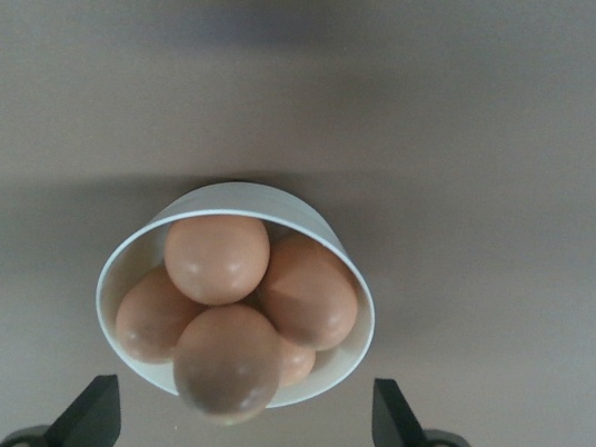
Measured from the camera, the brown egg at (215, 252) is 0.156 m away.
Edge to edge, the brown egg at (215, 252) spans 0.039 m.
